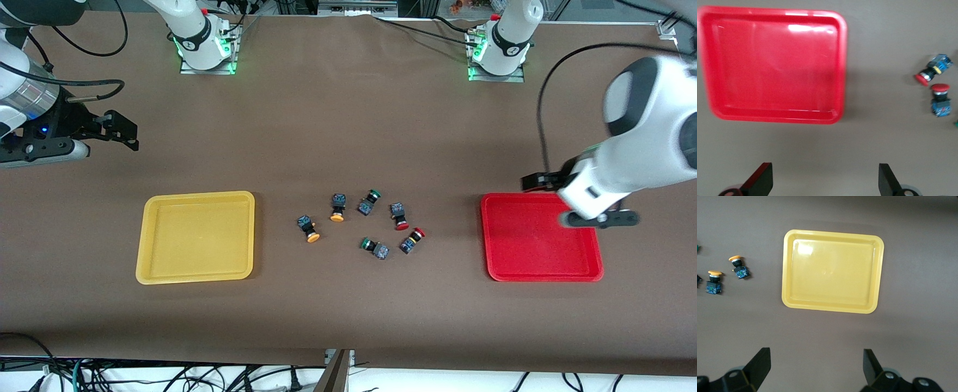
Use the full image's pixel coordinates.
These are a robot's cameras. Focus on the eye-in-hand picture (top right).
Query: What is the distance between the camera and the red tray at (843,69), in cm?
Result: 41.9 cm.
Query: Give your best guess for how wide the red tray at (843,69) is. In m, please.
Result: 0.334 m.
